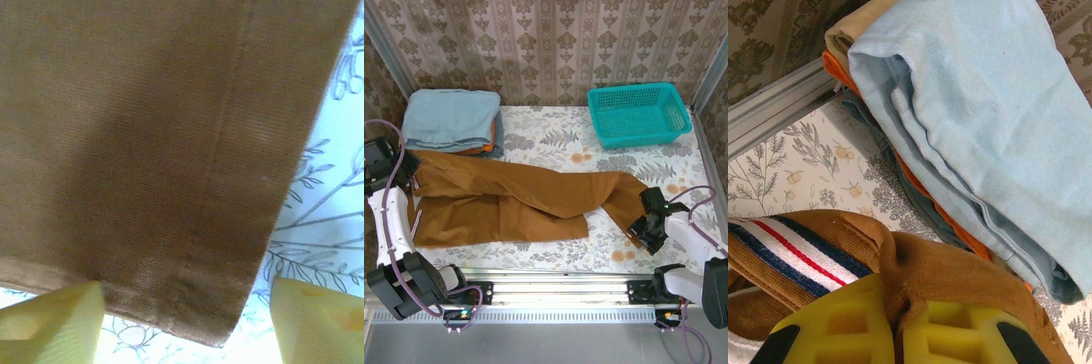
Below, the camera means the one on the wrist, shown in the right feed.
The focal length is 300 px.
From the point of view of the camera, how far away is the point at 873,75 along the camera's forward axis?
9.83 inches

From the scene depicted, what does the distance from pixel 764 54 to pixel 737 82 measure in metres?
0.042

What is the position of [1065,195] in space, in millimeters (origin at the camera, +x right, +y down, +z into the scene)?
(171, 15, 332)

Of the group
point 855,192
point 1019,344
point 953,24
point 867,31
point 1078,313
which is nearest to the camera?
point 1019,344

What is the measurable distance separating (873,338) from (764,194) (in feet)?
0.852

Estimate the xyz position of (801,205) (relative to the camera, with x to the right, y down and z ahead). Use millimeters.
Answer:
(-112, 24, 298)

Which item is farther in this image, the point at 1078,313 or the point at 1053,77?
the point at 1078,313

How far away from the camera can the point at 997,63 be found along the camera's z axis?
0.318 m

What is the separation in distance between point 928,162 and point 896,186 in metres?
0.083

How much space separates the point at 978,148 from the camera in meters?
0.306

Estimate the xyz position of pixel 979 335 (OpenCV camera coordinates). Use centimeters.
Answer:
(1.4, 3.2, 6.2)

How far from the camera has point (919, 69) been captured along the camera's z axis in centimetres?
23.5

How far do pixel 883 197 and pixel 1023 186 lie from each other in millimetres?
155

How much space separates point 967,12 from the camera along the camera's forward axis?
28.4cm

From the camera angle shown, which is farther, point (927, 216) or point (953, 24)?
point (927, 216)

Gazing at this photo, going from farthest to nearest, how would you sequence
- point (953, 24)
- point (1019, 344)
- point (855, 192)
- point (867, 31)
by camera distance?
point (855, 192)
point (953, 24)
point (867, 31)
point (1019, 344)

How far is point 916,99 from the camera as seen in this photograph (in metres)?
0.253

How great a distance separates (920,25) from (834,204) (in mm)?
193

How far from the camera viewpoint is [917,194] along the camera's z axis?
13.84 inches

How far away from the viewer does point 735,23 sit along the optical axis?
226mm

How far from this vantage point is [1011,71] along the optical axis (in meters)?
0.330

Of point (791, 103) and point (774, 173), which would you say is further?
point (791, 103)

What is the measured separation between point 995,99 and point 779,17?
0.225m
